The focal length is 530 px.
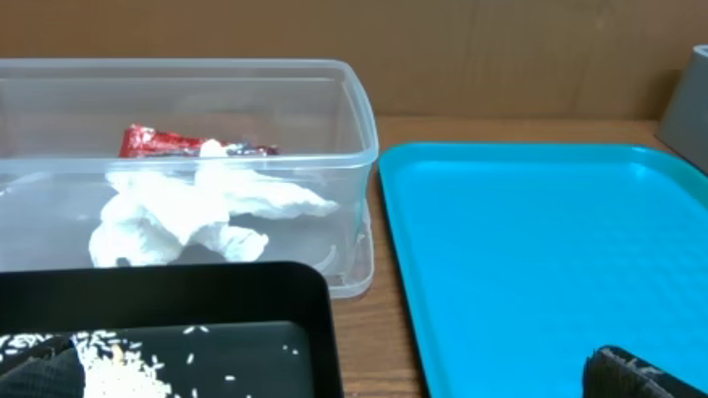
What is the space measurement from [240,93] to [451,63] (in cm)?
26.4

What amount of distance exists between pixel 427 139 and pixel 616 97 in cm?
25.4

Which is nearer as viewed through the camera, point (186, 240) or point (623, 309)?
point (186, 240)

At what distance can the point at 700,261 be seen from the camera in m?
0.408

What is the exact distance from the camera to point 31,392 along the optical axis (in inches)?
3.12

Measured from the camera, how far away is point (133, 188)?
0.974 feet

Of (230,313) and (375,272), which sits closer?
(230,313)

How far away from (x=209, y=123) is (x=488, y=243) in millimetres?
256

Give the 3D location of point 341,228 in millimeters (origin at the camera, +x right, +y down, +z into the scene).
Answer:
(-8, 19, 331)

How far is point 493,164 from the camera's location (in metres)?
0.529

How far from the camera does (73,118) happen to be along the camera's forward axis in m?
0.440

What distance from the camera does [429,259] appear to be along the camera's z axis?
39.3cm

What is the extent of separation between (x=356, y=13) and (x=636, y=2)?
30.8cm

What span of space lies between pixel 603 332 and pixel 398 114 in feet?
1.171

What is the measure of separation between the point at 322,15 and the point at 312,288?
13.79 inches

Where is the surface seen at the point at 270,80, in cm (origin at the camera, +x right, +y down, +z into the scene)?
(-7.2, -10.2, 44.5)

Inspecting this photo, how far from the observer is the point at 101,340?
30.6 cm

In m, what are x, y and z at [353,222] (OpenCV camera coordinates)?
(-0.001, 0.015, 0.331)

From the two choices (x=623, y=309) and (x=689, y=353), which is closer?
(x=689, y=353)

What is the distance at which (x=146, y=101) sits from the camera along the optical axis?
0.441m

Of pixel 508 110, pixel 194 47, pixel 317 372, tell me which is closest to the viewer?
pixel 317 372

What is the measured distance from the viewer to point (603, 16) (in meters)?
0.582

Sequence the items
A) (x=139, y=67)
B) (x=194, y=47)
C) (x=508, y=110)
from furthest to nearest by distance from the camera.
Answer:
(x=508, y=110) > (x=194, y=47) > (x=139, y=67)
